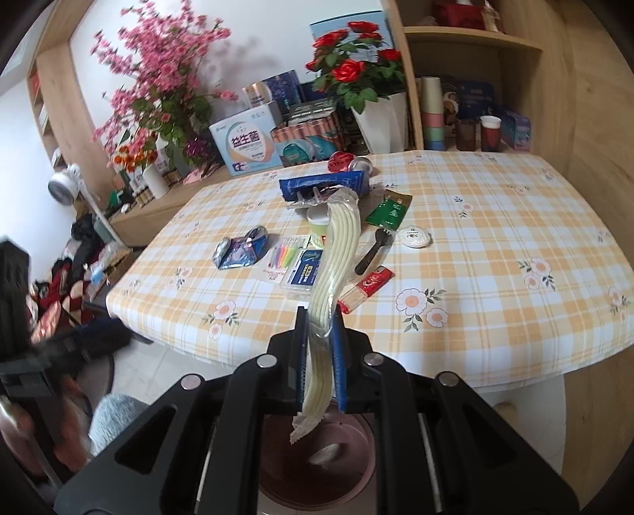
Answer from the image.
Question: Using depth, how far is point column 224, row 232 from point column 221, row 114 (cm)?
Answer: 86.2

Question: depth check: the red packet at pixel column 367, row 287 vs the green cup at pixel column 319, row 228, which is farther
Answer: green cup

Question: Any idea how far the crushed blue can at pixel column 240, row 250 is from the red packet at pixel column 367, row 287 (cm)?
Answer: 25.0

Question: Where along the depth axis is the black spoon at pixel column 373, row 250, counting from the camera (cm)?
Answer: 33.6

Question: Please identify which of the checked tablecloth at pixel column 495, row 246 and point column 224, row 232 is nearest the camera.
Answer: checked tablecloth at pixel column 495, row 246

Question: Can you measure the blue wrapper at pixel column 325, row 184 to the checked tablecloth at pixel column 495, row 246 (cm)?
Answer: 28.9

